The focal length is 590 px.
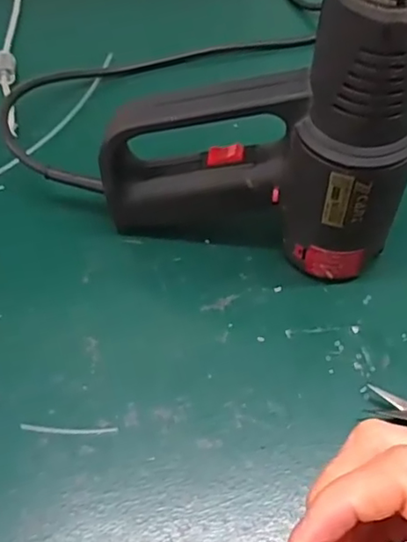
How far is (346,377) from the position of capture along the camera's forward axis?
34.3 cm

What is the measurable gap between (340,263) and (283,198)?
0.055 meters

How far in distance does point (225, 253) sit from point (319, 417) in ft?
0.421

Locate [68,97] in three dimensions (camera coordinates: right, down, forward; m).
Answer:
(-0.104, -0.135, 0.484)

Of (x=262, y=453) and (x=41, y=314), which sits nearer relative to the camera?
(x=262, y=453)

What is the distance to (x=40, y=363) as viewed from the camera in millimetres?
356

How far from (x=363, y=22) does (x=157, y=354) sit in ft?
0.691

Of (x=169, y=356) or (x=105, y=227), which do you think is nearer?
(x=169, y=356)

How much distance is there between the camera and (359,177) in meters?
0.303

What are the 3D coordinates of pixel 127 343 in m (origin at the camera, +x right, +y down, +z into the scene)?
(-0.045, 0.044, 0.361)

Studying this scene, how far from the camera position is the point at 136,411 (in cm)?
33.7

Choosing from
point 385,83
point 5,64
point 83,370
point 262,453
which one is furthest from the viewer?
point 5,64

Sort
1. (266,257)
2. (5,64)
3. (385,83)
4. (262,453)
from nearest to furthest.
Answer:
(385,83), (262,453), (266,257), (5,64)

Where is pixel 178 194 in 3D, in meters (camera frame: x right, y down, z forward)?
(-0.015, -0.046, 0.369)

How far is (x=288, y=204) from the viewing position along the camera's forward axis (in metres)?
0.352

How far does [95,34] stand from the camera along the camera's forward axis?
20.95 inches

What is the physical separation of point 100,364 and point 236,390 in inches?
3.24

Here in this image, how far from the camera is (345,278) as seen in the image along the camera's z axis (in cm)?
37.7

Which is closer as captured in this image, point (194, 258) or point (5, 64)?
point (194, 258)

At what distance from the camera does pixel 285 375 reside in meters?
0.345

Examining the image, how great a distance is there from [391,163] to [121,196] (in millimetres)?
165

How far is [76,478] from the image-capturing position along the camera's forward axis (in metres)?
0.317

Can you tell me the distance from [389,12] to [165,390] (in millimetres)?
225
